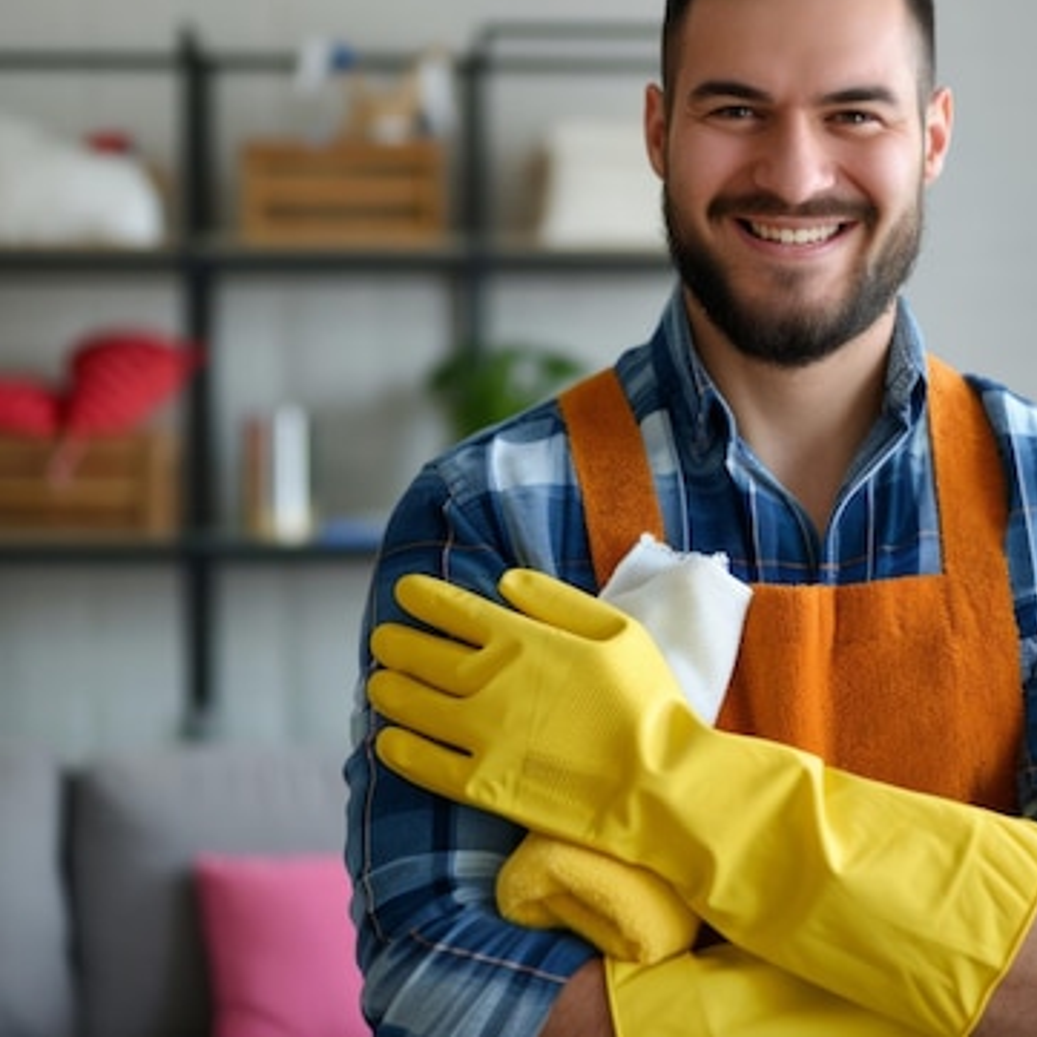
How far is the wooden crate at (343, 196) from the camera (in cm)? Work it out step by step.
Endpoints: (239, 190), (447, 191)
Actual size ≈ 38.7 cm
Size in the image = √((447 − 239)² + (191 − 190)²) = 208 px
Focal length ≈ 2110 px
Distance = focal length × actual size / size in the image = 2110 × 38.7 / 208 = 392.6 cm
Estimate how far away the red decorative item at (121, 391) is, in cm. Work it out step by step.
Endpoints: (68, 361), (197, 361)
Actual size ≈ 23.6 cm
Size in the image = 197 − 68 = 129 px
Distance = focal length × actual size / size in the image = 2110 × 23.6 / 129 = 386.0 cm
